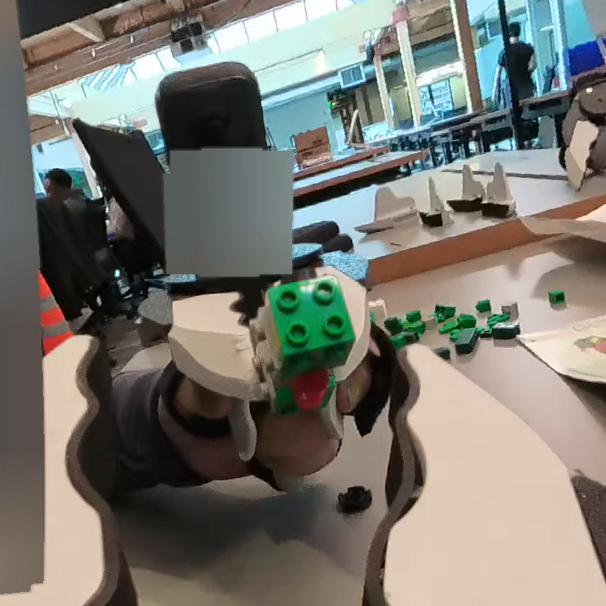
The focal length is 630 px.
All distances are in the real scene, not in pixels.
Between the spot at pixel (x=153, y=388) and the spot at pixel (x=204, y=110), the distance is 0.123 m.
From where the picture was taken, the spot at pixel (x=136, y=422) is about 0.292 m away.
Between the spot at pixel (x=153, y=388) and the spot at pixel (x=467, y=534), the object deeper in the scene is the spot at pixel (x=153, y=388).
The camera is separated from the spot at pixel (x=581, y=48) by 4.019 m.
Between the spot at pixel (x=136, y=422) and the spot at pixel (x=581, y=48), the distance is 4.317 m.
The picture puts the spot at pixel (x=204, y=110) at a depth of 0.276 m.
